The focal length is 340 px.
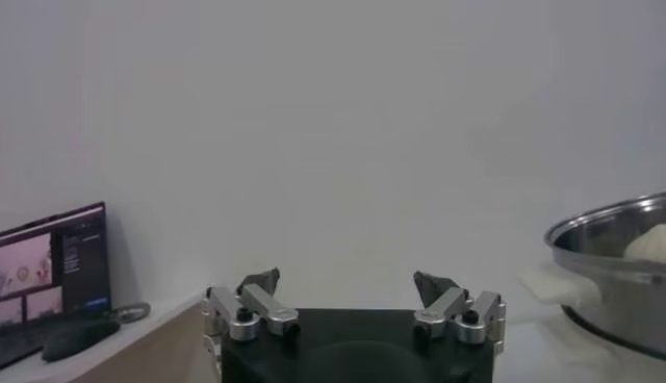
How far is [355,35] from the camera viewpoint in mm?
674

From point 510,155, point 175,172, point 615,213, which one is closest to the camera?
point 615,213

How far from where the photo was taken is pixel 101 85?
783 mm

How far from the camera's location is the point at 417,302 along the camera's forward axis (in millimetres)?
679

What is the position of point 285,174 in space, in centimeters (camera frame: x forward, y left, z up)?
(71.3, 10.2, 3.9)

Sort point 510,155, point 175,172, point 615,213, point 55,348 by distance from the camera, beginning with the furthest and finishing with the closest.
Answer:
point 175,172 > point 510,155 > point 55,348 > point 615,213

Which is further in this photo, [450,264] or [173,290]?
[173,290]

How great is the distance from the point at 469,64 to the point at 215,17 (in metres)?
0.53

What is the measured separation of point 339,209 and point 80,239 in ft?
1.99

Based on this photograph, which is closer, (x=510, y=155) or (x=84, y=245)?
(x=510, y=155)

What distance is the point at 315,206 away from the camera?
2.312 ft

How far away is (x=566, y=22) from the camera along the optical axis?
23.74 inches

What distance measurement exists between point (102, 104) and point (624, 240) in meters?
0.99

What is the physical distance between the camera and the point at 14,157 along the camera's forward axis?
83.5 cm

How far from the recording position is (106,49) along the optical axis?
0.78 metres

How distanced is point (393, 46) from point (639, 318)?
0.57 meters

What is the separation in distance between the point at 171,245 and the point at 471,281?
646mm

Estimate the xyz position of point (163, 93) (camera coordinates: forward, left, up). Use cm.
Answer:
(75.5, 37.9, 22.1)

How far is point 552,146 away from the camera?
616mm

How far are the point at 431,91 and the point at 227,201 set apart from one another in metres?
0.48

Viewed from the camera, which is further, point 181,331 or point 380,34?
point 181,331

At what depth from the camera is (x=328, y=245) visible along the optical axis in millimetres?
705

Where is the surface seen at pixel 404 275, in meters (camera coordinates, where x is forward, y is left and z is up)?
(0.680, -0.138, -0.163)
